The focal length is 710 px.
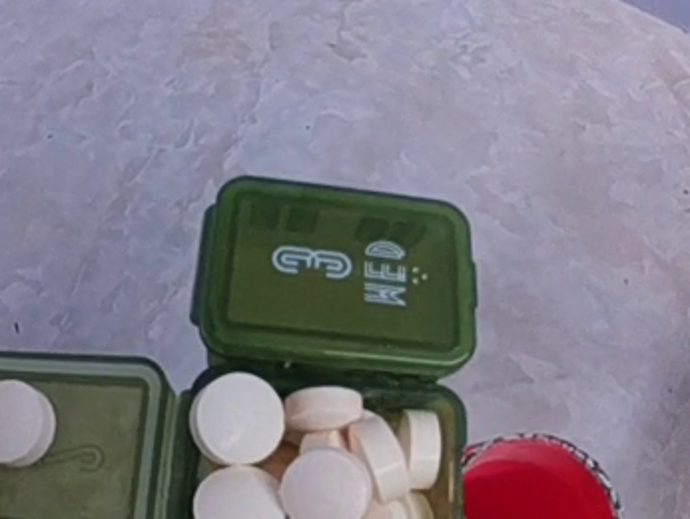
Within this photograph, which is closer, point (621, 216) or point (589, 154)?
point (621, 216)

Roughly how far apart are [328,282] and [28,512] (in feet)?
0.177

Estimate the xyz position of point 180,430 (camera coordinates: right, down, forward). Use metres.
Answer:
(-0.023, 0.024, 0.095)

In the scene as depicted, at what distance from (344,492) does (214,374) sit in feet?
0.081

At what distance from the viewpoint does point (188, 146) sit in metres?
0.331

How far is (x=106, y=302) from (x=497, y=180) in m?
0.186

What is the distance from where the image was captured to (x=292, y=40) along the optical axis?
1.265ft

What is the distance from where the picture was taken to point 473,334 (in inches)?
4.09

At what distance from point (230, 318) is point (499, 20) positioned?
0.372 m

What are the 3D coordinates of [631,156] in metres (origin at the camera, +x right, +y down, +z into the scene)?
(0.151, -0.056, 0.350)

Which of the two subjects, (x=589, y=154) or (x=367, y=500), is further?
(x=589, y=154)

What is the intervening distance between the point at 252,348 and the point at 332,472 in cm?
2.0

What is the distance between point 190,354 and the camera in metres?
0.264

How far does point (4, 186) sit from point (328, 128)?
0.159 metres

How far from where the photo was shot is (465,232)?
11.1cm

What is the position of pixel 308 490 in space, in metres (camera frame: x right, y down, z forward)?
(-0.005, 0.029, 0.087)

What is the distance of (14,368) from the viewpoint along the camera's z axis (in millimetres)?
96

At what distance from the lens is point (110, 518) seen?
0.286 feet

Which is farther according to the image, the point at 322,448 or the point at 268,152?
the point at 268,152

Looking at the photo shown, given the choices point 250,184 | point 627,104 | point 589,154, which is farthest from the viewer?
point 627,104

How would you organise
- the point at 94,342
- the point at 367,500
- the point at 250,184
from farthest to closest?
the point at 94,342 > the point at 250,184 > the point at 367,500

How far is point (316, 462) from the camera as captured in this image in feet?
0.289

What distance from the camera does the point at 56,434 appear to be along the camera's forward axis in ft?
0.302
